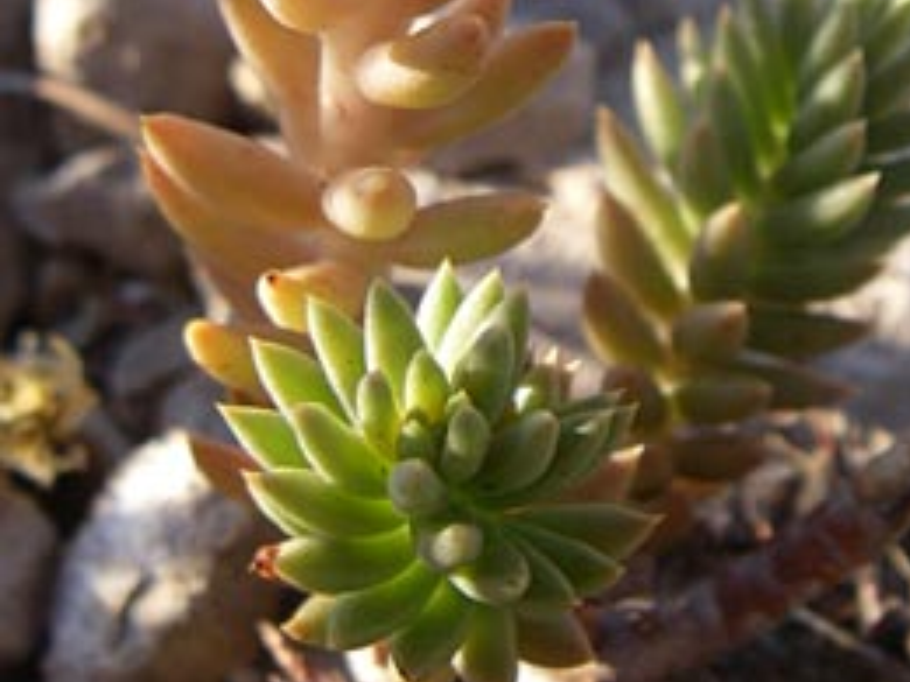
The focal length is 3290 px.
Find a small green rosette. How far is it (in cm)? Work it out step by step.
Location: (439, 484)
Endpoints: (309, 302), (572, 662)
Apparent size = √((572 - 309)² + (662 - 302)²) = 446 px
Physical size ≈ 2.5 cm
Distance = focal length × physical size / apparent size = 3290 × 2.5 / 446 = 18.4 cm
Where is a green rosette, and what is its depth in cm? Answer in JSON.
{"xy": [761, 204], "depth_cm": 21.4}
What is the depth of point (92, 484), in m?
0.23
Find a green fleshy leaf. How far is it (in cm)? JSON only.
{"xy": [316, 505], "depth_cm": 18.1}
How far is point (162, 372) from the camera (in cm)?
23.5
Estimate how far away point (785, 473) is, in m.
0.23
